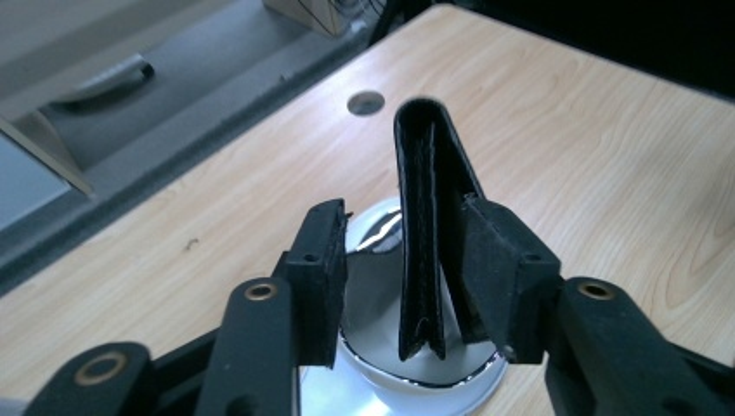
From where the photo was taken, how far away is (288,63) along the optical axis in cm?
155.7

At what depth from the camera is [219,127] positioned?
1390 millimetres

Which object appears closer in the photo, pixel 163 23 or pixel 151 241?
pixel 151 241

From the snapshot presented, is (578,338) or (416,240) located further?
(416,240)

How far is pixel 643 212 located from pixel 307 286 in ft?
1.267

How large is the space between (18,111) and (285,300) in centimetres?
140.3

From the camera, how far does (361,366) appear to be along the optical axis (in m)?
0.226

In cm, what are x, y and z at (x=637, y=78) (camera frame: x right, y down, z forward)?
(32.5, -15.7, 45.1)

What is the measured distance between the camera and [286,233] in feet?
1.283

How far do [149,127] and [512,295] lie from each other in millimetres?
1652

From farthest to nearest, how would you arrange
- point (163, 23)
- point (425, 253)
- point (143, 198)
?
point (143, 198)
point (163, 23)
point (425, 253)

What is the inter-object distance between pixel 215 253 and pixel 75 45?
41.78 inches

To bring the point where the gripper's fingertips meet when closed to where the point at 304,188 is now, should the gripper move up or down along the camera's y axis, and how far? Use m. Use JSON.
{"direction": "up", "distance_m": 0.030}

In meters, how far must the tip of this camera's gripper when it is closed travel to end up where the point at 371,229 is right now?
0.131

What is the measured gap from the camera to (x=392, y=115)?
470 mm

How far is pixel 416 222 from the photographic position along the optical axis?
0.384ft

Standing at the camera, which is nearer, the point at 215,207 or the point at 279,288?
the point at 279,288

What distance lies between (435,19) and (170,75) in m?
1.446

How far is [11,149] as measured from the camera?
1066mm

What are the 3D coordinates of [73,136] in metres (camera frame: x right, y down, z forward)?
(-1.165, -0.286, 1.477)

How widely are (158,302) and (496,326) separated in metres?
0.372

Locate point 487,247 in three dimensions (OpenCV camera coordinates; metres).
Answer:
(0.028, 0.009, 0.086)

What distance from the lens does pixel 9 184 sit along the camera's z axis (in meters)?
1.117

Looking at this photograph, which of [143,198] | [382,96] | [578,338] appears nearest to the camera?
[578,338]

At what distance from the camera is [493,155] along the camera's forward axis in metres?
0.413

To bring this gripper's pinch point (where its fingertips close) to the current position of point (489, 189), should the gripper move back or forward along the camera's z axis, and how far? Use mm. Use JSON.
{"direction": "forward", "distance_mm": 275}

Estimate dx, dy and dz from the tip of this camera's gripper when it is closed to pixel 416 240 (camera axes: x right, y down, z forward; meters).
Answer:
(0.006, 0.002, 0.003)
